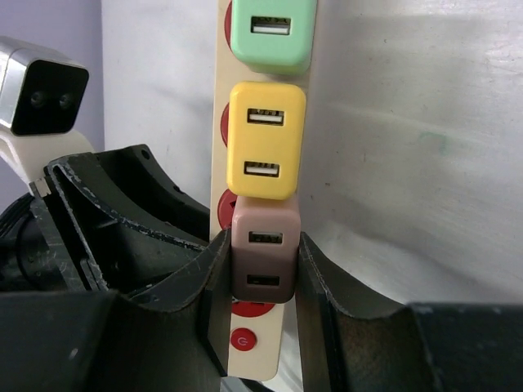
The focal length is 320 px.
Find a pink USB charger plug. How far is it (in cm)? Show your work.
Position in the image: (265, 229)
Edges: (231, 249), (297, 249)
Size in the image = 297 − 231 = 66 px
Physical size ≈ 2.5 cm
Depth = focal length × physical size / size in the image = 320 × 2.5 / 66 = 12.1 cm
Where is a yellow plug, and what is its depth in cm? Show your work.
Position in the image: (265, 110)
Edges: (262, 198), (268, 83)
Size in the image = √((268 − 262)² + (198 − 83)²) = 115 px
Physical size ≈ 4.0 cm
Depth = focal length × physical size / size in the image = 320 × 4.0 / 115 = 11.1 cm
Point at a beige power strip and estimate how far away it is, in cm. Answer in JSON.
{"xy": [231, 71], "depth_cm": 13.8}
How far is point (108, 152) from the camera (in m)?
0.204
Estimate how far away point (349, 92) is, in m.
0.176
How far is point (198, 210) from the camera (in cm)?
20.8
